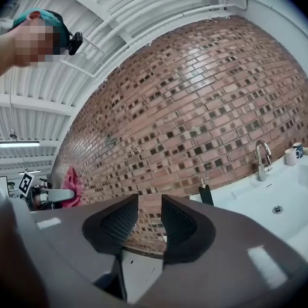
checking depth order, the dispenser located at <205, 194> or the spot at <157, 215> nearer the camera?
Of the two, the dispenser located at <205, 194> and the spot at <157, 215>, the one nearest the camera is the dispenser located at <205, 194>.
Who's closer to the camera, the spot at <110, 175> or the spot at <153, 181>?
Of the spot at <110, 175> and the spot at <153, 181>, the shallower in depth is the spot at <153, 181>.
For this image, determine the depth of the spot at <202, 121>.
The distance between the camera and the spot at <202, 121> comes out to 0.556 meters.
